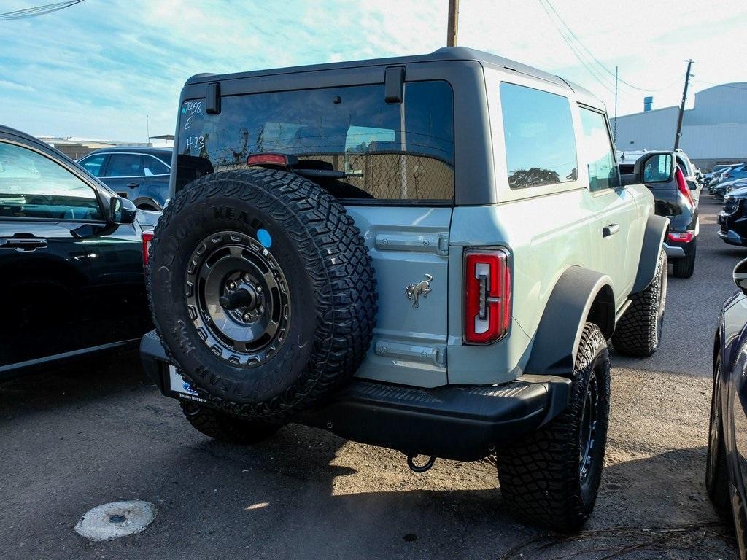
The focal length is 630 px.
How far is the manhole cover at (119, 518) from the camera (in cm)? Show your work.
Edge pixels: (74, 529), (155, 510)
Actual size ≈ 38.0 cm
Apparent size = √((155 - 74)² + (529 - 510)²) = 83 px
Depth = focal length · actual size / apparent size = 630 · 38.0 / 83 = 288.4 cm
